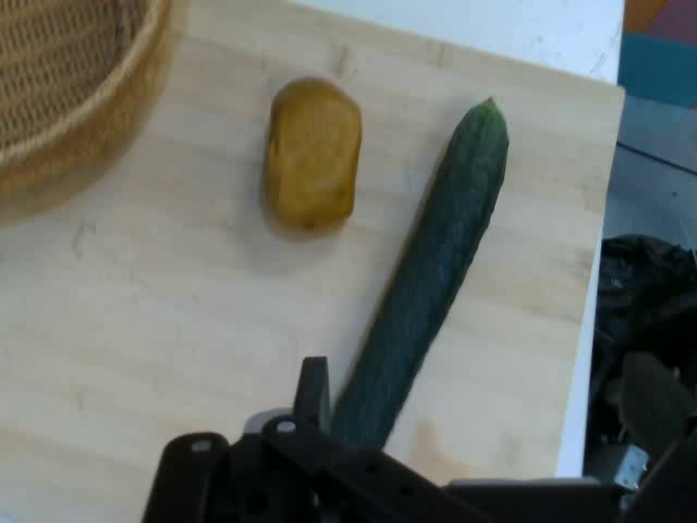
The picture puts the spot at column 642, row 247 at a depth of 35.6 inches.
Seen from the camera, the spot at column 570, row 356 lies at a depth of 15.8 inches.
distance from the spot at column 414, row 140 to the spot at column 88, row 100 is roughly 7.8 inches
The camera's distance to the spot at column 280, row 324 is greater than its distance to the spot at column 88, row 100 by 2.1 inches.
The direct distance between the spot at column 59, row 25 and the spot at column 570, row 356 works out to 15.2 inches.
The 3D distance between the spot at column 280, row 324 and the spot at column 642, row 247 comes to 26.4 inches.
